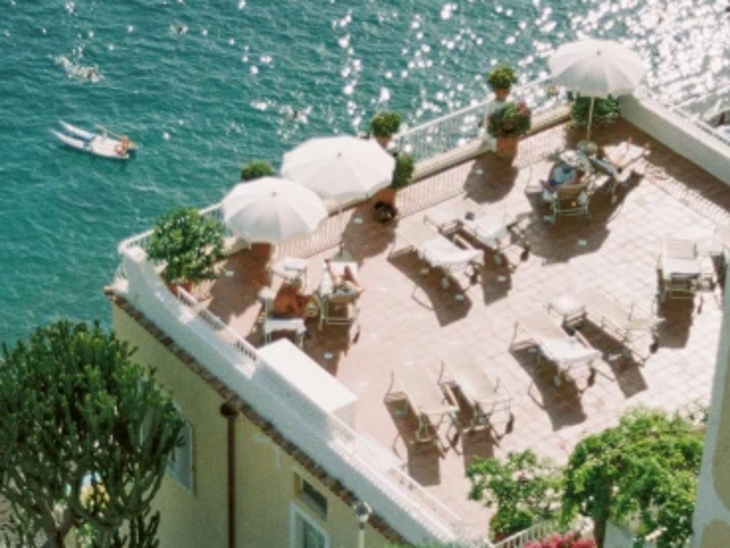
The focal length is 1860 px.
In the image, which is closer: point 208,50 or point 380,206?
point 380,206

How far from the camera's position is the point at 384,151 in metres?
34.8

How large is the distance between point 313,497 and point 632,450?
7.19 meters

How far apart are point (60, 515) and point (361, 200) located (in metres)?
8.47

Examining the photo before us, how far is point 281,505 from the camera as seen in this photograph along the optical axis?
31.1m

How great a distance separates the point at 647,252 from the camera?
110ft

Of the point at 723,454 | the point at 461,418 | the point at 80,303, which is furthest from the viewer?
the point at 80,303

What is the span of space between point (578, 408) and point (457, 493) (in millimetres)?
2754

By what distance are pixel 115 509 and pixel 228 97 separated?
30094 mm

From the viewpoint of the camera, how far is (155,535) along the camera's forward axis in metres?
34.3

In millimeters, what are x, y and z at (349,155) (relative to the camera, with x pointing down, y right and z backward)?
(-2163, -292, -33948)

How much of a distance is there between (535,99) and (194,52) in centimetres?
1142

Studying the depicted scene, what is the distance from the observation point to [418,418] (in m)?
30.0

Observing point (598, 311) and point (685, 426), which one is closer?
point (685, 426)

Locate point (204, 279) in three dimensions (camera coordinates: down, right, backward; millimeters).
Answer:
(104, -2816, -32558)

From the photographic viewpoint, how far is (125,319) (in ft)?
109

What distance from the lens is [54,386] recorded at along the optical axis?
30825 mm

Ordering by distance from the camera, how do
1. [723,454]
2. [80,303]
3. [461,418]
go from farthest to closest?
[80,303] > [461,418] > [723,454]

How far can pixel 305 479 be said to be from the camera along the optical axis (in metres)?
30.0

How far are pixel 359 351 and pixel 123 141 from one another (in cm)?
2818

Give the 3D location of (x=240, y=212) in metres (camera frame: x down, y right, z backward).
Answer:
(-1.07, -2.17, -32.30)

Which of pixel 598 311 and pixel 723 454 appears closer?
pixel 723 454

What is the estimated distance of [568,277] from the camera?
3285 centimetres
